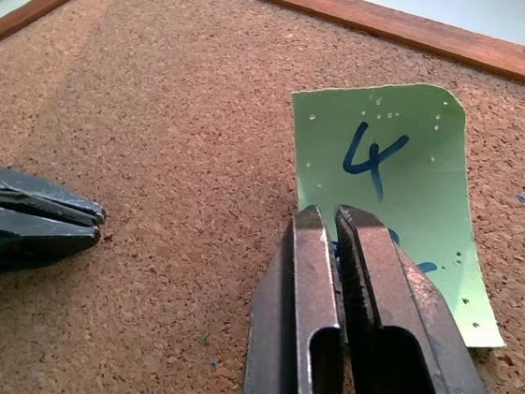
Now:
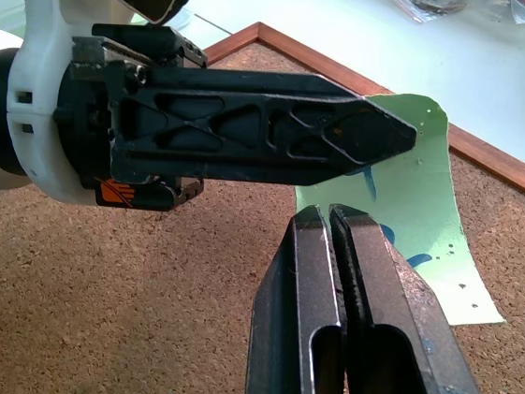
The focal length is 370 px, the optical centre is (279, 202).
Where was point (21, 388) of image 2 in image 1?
out of view
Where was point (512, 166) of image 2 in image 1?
[463, 40]
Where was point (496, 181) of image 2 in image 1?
[444, 62]
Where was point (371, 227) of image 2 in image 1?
on the gripper
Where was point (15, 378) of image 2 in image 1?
out of view
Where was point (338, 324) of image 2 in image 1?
on the gripper
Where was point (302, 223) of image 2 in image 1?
on the gripper
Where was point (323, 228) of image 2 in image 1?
on the gripper
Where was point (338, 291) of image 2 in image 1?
on the gripper
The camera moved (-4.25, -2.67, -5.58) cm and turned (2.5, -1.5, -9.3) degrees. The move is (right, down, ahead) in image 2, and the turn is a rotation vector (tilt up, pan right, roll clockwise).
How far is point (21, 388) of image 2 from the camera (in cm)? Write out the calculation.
In image 1: out of view, so can't triangulate
Depth ≈ 15.3 cm
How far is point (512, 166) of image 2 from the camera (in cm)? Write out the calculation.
In image 1: (463, 40)
Lens distortion: small
Corrected for the turn = (463, 40) rotated by (-2.5, 1.5, 9.3) degrees = (495, 89)
Shift in y = 89 − 166 = -77 px
Pixels from centre = 89 − 202 = -113 px
Depth = (focal length × move down − pixels from centre × move ahead) ÷ shift = (370 × (-2.67) − (-113) × (-5.58)) ÷ (-77) = (-987.9 − 630.54) ÷ (-77) = -1618.44 ÷ (-77) = 21.0 cm
